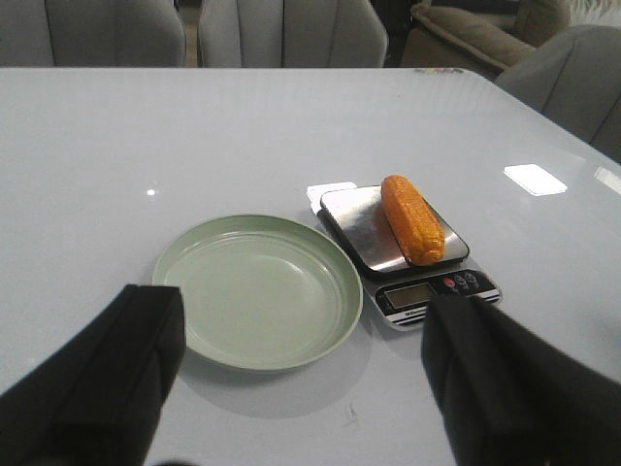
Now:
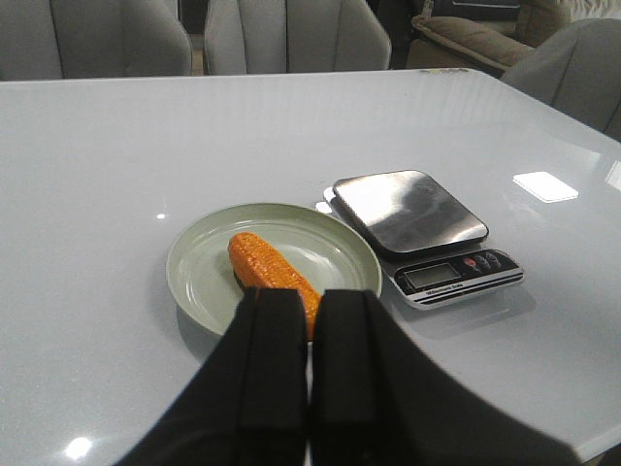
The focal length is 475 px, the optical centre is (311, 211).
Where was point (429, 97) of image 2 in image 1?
[422, 100]
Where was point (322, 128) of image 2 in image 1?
[314, 131]
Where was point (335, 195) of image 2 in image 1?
[321, 208]
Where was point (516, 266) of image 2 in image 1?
[494, 287]
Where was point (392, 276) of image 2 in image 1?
[373, 295]
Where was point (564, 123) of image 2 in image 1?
[553, 133]
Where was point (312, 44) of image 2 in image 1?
[309, 34]
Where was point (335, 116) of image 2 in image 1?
[327, 117]
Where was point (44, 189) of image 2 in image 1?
[32, 190]
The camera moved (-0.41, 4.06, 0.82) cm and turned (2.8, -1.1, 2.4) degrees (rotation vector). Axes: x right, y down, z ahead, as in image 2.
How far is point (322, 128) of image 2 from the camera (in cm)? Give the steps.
In image 1: (314, 131)
Lens distortion: small
With the camera's turn undone = (314, 131) rotated by (-2.8, 1.1, -2.4) degrees = (320, 154)
Disparity in y = 154 - 128 = 26 px
Pixels from centre = 154 - 211 = -57 px
Depth = (focal length · move down - pixels from centre · move ahead) / disparity = (475 · 4.06 - (-57) · 0.82) / 26 = (1928.5 - (-46.74)) / 26 = 1975.24 / 26 = 76.0 cm
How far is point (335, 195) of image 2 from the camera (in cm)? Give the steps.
In image 1: (321, 208)
Lens distortion: small
With the camera's turn undone = (321, 208) rotated by (-2.8, 1.1, -2.4) degrees = (330, 231)
Disparity in y = 231 - 195 = 36 px
Pixels from centre = 231 - 211 = 20 px
Depth = (focal length · move down - pixels from centre · move ahead) / disparity = (475 · 4.06 - 20 · 0.82) / 36 = (1928.5 - 16.4) / 36 = 1912.1 / 36 = 53.1 cm
